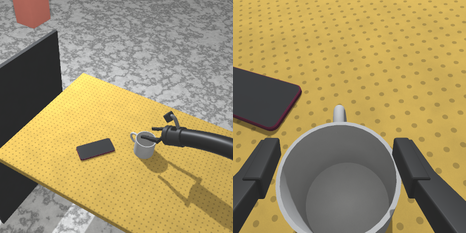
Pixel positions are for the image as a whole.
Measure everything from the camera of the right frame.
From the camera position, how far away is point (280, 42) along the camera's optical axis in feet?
1.23

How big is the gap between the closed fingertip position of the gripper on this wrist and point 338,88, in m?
0.18

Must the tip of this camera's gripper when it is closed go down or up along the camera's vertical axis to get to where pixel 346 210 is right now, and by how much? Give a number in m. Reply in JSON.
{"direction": "down", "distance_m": 0.071}

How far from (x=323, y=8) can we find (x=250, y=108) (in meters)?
0.25

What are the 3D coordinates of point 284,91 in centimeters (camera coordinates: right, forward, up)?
(-8.8, 30.0, 3.4)

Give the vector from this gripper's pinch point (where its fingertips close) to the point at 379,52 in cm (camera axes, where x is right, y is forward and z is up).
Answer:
(5.2, 20.9, 11.3)

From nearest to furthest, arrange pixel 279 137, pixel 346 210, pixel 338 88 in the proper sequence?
1. pixel 346 210
2. pixel 279 137
3. pixel 338 88

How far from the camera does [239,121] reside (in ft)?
0.94

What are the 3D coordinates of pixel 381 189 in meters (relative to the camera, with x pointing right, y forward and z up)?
(0.032, 0.222, -0.071)

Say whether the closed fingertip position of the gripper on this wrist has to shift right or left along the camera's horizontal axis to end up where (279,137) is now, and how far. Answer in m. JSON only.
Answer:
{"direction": "left", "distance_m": 0.077}

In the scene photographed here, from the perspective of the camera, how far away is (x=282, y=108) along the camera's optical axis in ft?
0.93

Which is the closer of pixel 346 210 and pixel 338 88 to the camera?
pixel 346 210

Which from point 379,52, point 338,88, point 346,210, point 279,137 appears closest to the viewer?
point 346,210

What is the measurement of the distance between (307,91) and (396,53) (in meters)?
0.14

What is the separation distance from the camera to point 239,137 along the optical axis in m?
0.27

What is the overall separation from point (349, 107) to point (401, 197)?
0.403 ft

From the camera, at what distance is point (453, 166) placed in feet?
0.77

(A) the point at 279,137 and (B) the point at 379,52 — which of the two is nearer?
(A) the point at 279,137

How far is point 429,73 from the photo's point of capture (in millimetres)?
307

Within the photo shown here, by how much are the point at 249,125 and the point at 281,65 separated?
0.11m

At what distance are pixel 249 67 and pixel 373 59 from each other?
19.4 centimetres

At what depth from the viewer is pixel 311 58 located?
1.130 feet

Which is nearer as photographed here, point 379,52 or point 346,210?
point 346,210

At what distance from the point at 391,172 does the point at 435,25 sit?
0.939 ft

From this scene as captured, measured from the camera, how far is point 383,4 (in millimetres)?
411

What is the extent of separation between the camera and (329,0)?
43.7 cm

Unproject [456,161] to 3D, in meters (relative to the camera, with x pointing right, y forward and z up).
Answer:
(0.110, 0.236, -0.046)
